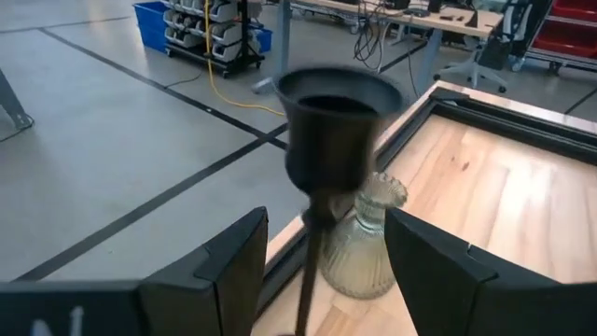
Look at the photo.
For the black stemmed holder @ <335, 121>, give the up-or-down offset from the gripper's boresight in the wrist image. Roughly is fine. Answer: Around 4 centimeters up, I think.
